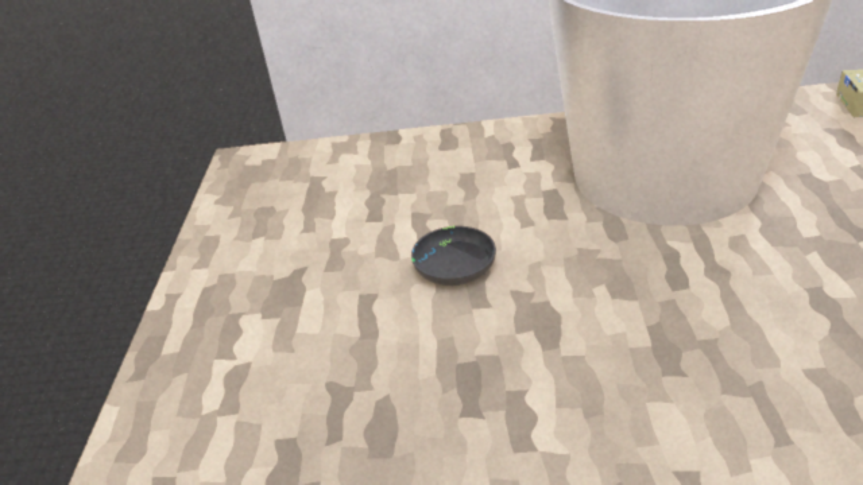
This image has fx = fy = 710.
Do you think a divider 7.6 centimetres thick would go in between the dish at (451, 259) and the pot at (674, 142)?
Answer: Yes
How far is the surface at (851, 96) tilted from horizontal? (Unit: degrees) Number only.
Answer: 90
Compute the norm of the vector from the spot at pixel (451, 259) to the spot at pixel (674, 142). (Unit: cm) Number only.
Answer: 20.1
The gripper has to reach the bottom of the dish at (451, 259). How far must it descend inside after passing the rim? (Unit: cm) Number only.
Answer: 1.2
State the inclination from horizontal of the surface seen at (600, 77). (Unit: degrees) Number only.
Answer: 82
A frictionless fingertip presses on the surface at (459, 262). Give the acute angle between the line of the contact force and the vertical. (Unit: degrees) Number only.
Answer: 0
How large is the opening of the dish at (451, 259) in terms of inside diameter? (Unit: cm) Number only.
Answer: 6.7
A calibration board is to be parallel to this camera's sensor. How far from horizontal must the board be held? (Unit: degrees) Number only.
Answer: 53
